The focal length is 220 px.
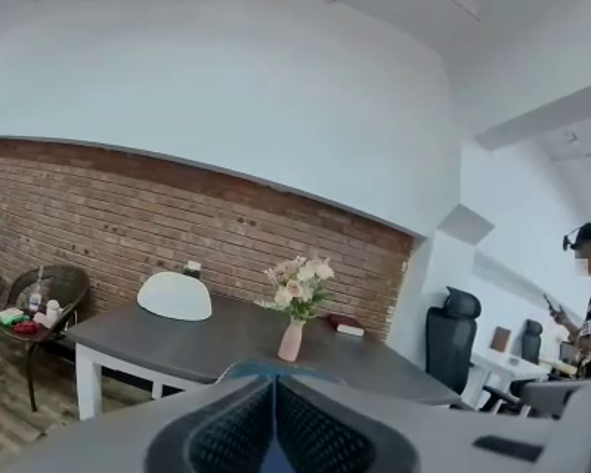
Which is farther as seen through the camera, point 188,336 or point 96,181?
point 96,181

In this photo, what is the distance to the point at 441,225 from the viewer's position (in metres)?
1.286

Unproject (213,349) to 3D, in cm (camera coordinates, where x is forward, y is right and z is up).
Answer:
(54.2, -22.5, -31.2)

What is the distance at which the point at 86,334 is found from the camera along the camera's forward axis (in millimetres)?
371

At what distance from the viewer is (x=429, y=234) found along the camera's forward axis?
1.324 metres

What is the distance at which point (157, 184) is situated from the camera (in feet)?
3.744

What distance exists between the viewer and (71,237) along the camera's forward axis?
3.282 feet

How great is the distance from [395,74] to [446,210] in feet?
3.247

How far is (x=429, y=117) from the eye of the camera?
1.383 meters

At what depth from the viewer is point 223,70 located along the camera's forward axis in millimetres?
1117

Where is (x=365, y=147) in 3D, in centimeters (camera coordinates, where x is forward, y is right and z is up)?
(125.6, 40.7, 51.9)

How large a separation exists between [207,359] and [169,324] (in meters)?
0.217

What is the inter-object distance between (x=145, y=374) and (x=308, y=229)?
107.1 centimetres

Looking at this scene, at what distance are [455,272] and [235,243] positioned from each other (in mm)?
1396

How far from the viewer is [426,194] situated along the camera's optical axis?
52.30 inches

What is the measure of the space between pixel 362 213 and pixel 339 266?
1.123 feet

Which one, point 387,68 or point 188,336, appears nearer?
point 188,336

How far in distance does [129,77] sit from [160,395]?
6.388ft

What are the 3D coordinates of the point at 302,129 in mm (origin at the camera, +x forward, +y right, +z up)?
(1184, 43, 586)

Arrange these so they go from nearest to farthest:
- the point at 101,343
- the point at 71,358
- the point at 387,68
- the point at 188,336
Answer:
the point at 101,343, the point at 188,336, the point at 71,358, the point at 387,68

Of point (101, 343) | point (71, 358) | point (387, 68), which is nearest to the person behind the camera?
point (101, 343)

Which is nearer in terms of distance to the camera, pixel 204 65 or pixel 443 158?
pixel 204 65

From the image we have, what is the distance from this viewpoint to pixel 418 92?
1.389 m
